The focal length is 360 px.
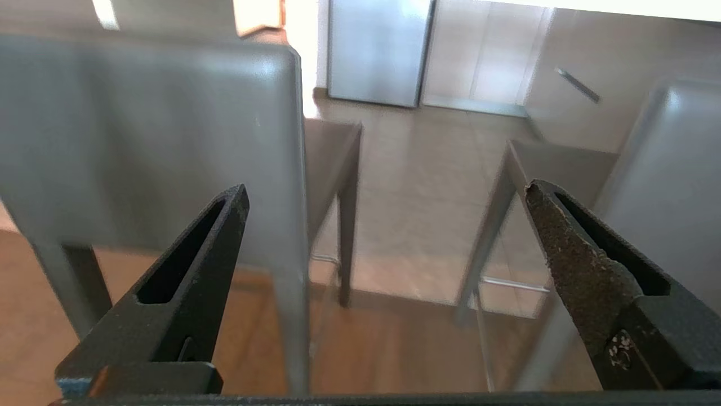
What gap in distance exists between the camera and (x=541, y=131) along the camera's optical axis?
204.0cm

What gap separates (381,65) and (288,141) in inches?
87.09

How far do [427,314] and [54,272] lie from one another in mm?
850

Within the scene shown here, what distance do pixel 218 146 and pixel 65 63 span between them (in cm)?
13.9

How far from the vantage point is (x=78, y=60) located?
29.6cm

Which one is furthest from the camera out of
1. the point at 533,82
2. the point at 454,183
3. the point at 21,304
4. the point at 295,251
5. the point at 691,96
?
the point at 533,82

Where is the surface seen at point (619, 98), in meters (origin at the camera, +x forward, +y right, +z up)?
(1.314, 0.942, 0.396)

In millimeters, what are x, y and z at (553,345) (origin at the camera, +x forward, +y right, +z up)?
(464, 246, -179)

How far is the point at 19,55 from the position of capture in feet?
0.982

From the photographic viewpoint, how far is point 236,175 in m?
0.342

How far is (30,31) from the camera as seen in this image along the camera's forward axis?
288 millimetres

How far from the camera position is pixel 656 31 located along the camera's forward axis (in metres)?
1.165

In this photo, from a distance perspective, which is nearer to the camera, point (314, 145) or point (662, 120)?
point (662, 120)

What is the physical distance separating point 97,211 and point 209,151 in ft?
0.575

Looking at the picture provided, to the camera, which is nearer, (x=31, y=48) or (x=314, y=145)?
(x=31, y=48)

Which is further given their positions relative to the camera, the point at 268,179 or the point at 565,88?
the point at 565,88

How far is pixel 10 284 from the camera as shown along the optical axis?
39.37 inches

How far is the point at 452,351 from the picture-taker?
950 millimetres

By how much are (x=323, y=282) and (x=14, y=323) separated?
0.791m

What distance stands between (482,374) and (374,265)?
0.447m

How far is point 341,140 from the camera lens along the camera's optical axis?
0.639 meters

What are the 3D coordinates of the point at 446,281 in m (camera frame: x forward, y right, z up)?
(1.151, 0.264, -0.238)

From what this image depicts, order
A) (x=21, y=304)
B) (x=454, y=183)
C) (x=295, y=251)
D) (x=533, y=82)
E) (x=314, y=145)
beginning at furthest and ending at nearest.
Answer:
(x=533, y=82)
(x=454, y=183)
(x=21, y=304)
(x=314, y=145)
(x=295, y=251)
